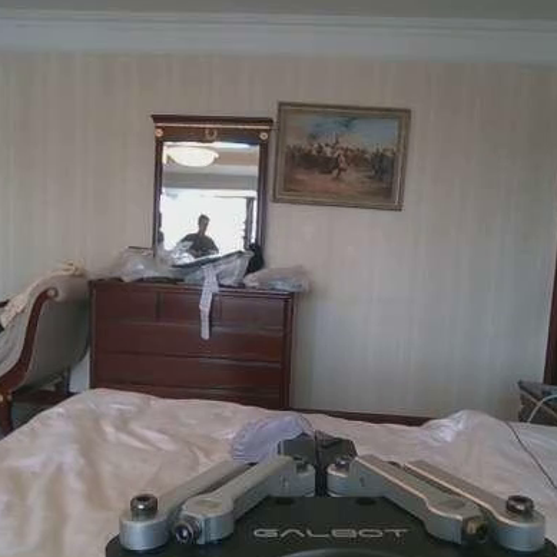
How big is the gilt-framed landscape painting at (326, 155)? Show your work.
Physical span ≈ 78.9 cm
Opposite edges: (277, 152), (404, 160)
Span in the image = √((404 - 277)² + (160 - 152)²) = 127 px
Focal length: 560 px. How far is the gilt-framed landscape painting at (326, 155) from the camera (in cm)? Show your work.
Distance from the camera = focal length × physical span / span in the image = 560 × 78.9 / 127 = 347.9 cm
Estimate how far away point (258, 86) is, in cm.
348.8
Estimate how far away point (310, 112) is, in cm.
346.8
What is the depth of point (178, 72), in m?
3.518
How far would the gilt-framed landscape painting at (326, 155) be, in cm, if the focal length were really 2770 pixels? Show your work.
Distance from the camera = focal length × physical span / span in the image = 2770 × 78.9 / 127 = 1720.9 cm
